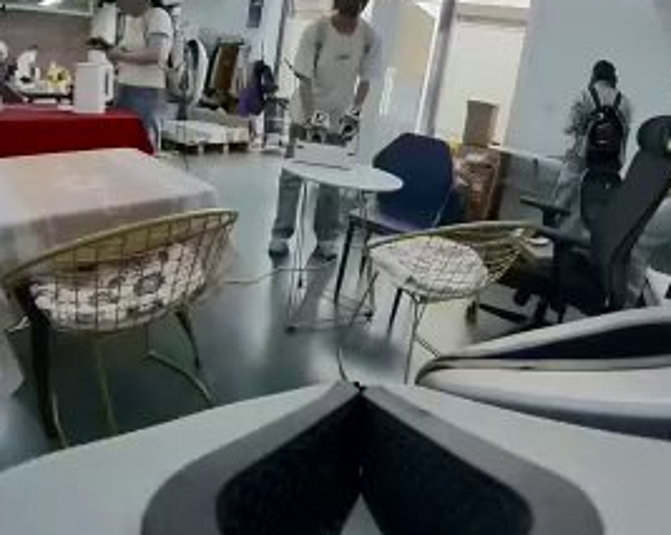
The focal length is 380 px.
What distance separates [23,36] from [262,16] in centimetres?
325.1

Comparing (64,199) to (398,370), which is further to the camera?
(398,370)

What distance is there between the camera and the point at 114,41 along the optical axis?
64.09 inches

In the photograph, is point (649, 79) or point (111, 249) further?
point (649, 79)

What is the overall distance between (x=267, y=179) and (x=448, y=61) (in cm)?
247.1

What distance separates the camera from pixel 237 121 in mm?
4875

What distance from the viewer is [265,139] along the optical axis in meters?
5.177

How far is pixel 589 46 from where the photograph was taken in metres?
2.640

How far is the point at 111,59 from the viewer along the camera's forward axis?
5.448 ft

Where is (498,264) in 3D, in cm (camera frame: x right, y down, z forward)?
(56.1, 0.2, 124.4)

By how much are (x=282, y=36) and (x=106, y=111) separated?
4.209 m

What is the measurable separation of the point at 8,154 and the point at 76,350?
78.2 cm

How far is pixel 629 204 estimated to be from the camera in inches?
47.50

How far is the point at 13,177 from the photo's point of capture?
89.7 cm

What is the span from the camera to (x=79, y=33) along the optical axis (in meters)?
4.011

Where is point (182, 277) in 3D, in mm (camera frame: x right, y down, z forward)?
(-379, 31, 918)

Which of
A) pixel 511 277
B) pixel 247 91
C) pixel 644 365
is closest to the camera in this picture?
pixel 644 365

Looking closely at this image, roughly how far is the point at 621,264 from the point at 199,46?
244.6 cm

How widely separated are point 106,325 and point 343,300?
4.271 ft

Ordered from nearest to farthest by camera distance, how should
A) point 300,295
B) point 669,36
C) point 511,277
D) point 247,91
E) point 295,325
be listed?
point 511,277
point 295,325
point 300,295
point 669,36
point 247,91

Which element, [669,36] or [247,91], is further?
[247,91]

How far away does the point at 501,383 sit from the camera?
91 millimetres

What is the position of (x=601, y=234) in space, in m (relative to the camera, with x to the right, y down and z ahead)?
(1.080, -0.101, 1.338)
